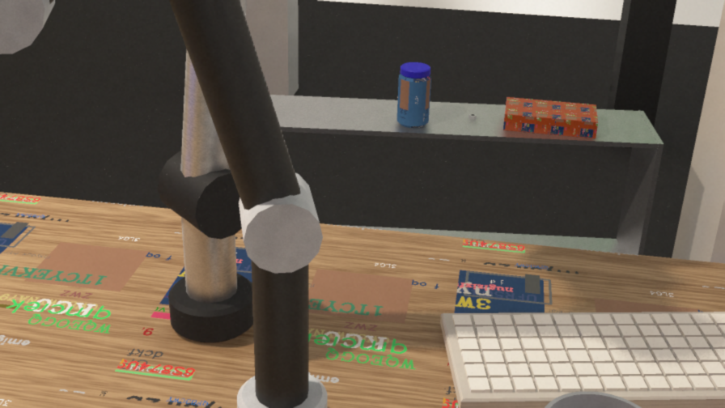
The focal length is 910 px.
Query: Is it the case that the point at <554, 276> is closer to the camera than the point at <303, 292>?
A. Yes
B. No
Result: B.
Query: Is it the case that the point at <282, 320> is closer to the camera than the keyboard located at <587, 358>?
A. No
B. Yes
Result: B.
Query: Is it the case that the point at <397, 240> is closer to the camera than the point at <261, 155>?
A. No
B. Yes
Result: A.
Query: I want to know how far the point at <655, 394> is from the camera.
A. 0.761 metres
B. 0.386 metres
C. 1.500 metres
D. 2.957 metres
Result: A.
